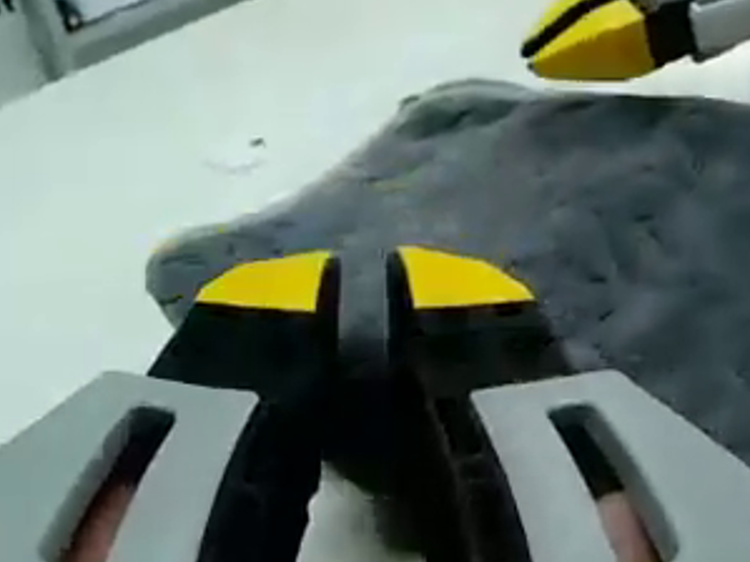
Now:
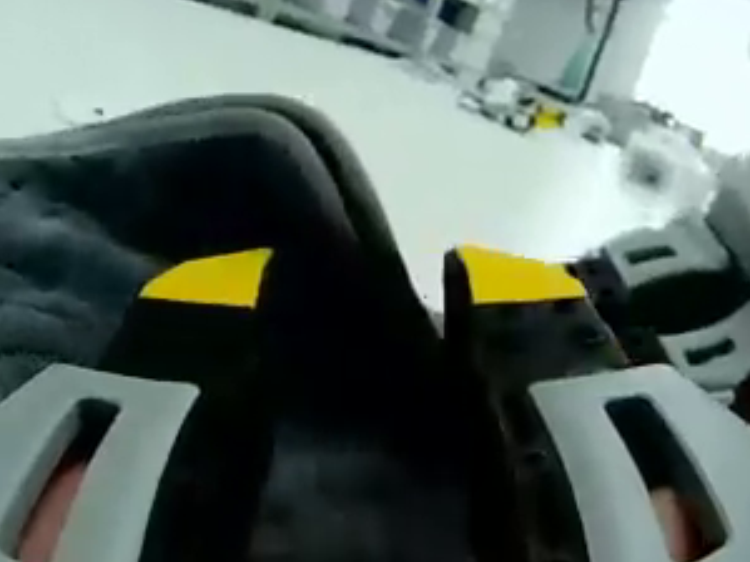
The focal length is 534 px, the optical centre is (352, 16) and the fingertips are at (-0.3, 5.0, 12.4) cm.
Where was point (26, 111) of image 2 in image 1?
[193, 181]
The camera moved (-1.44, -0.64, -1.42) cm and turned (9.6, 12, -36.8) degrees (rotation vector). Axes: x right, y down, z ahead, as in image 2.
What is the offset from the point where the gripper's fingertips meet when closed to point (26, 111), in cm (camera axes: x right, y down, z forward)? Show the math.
In image 1: (193, 181)
Lens distortion: too large to triangulate
Estimated depth: about 26.1 cm
Right of the camera: about -18.7 cm
Down from the camera: about 5.5 cm
Offset = (right, down, depth) - fingertips = (-18.7, 5.5, 26.1) - (-0.3, 5.0, 12.4) = (-18.4, 0.5, 13.7) cm
Is that point where the fingertips would close? no
